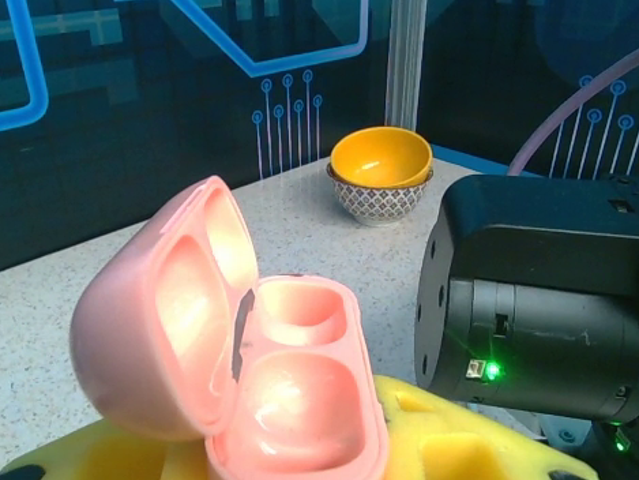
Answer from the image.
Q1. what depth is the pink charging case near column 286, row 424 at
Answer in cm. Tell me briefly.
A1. 6.6 cm, roughly.

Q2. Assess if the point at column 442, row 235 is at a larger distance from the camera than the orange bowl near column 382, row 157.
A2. No

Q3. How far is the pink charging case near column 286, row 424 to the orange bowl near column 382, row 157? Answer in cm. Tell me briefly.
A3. Around 58.7 cm.

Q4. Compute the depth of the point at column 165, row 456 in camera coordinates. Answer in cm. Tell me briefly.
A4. Looks like 6.8 cm.

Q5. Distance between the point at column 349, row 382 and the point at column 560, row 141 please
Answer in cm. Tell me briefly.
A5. It comes to 74.3 cm.

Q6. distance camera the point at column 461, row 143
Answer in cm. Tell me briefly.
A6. Roughly 84.0 cm from the viewpoint.

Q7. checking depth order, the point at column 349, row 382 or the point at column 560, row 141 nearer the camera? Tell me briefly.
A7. Going with the point at column 349, row 382.

